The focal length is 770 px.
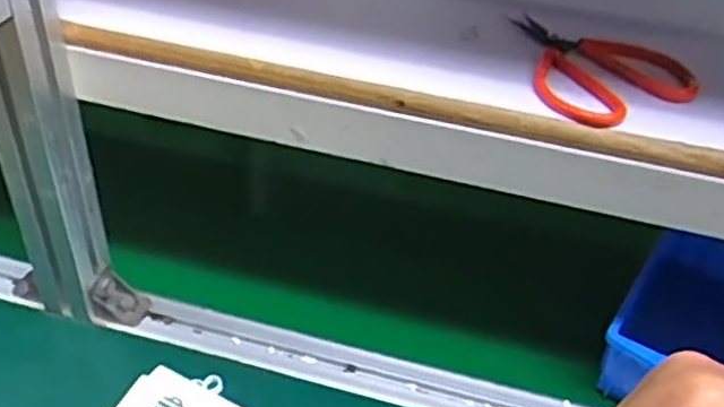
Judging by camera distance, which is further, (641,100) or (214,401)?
(214,401)

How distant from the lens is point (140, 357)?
1.836ft

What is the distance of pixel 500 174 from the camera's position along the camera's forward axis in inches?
17.96

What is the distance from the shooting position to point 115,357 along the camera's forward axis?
0.56 metres

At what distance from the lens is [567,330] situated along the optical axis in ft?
1.96

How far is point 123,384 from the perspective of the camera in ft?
1.74

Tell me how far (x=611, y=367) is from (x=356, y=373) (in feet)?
0.61

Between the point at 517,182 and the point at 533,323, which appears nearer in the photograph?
the point at 517,182

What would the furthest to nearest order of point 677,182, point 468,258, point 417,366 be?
point 468,258 → point 417,366 → point 677,182

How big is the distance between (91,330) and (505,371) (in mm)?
316

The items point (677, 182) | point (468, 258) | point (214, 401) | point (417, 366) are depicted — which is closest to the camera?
point (677, 182)

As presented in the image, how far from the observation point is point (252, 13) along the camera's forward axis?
0.72 m

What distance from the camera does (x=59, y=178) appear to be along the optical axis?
1.689 feet

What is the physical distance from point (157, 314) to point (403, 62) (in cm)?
27.0

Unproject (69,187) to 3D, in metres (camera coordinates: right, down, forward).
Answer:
(-0.198, -0.011, 0.524)

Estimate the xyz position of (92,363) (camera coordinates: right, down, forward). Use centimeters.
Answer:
(-19.2, 11.4, 55.1)

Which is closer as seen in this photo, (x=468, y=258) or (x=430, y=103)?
(x=430, y=103)

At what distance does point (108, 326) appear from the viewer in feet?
1.93

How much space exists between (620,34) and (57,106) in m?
0.40

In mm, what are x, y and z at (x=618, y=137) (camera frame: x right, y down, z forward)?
(142, -37, 428)

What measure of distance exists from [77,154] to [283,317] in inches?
8.19

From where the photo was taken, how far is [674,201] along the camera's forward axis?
1.423 ft

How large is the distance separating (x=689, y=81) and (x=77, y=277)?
43.4 centimetres
